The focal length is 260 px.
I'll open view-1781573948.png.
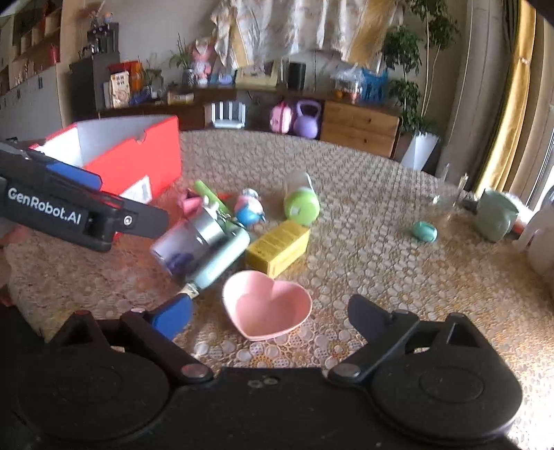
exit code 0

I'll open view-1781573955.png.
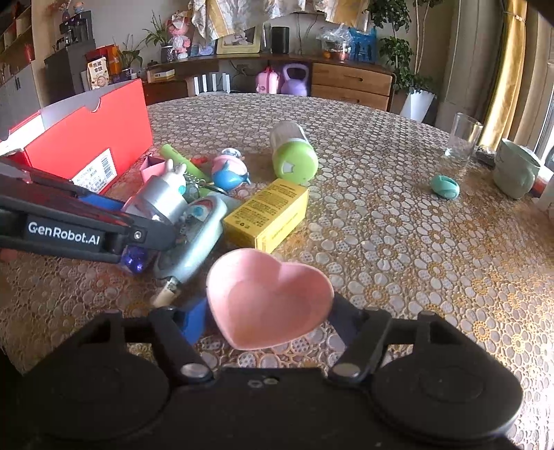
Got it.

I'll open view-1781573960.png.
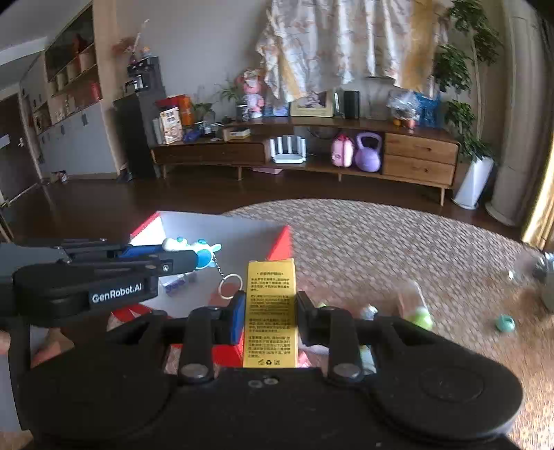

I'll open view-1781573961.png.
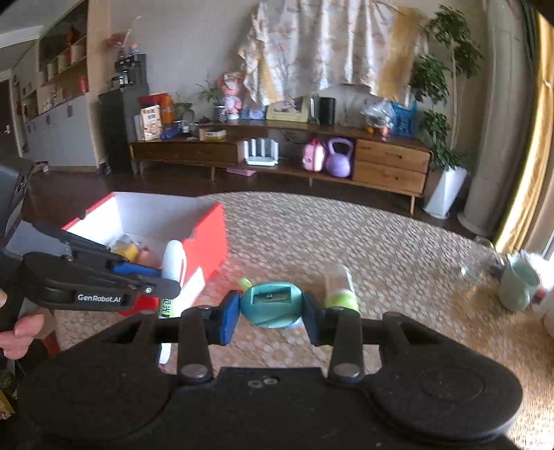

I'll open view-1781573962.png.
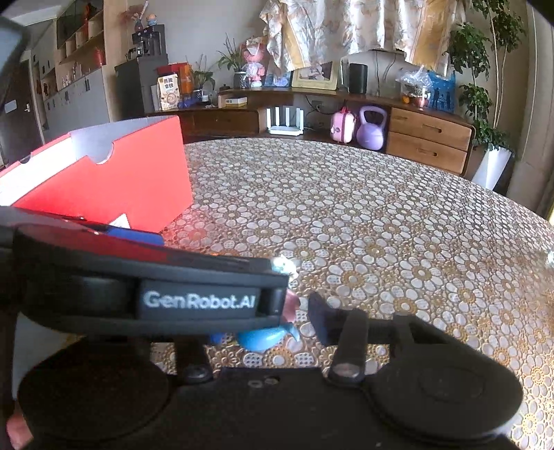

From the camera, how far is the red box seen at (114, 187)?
About 18.9 centimetres from the camera.
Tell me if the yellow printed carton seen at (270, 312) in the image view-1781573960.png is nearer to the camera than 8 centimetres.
No
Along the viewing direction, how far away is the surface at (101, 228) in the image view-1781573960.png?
177.3 centimetres from the camera.
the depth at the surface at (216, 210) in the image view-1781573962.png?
29.1 centimetres, roughly.
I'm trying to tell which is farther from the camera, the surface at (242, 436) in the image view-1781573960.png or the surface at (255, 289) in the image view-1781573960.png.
the surface at (255, 289) in the image view-1781573960.png
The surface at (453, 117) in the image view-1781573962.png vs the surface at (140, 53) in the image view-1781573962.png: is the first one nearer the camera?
Yes
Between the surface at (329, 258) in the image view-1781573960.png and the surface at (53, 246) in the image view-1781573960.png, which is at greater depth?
The more distant is the surface at (329, 258) in the image view-1781573960.png.
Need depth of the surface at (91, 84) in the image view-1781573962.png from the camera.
Roughly 208.9 centimetres.
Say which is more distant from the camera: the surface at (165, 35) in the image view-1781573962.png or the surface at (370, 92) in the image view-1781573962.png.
It's the surface at (165, 35) in the image view-1781573962.png.
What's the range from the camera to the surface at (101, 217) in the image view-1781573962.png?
Around 18.3 centimetres.
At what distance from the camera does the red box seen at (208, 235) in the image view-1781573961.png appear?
It's about 40.4 centimetres away.
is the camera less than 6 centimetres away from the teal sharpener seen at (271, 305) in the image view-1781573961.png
No
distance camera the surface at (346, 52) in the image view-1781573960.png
The depth is 137.7 centimetres.
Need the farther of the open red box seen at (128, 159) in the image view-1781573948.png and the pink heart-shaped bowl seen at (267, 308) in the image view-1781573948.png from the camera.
That would be the open red box.
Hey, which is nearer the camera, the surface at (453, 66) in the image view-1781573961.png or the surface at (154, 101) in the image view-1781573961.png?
It's the surface at (453, 66) in the image view-1781573961.png.
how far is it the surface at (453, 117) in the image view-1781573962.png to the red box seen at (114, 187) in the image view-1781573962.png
Roughly 170.1 centimetres.
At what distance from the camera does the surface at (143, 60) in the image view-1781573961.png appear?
I'd say 193.9 centimetres.
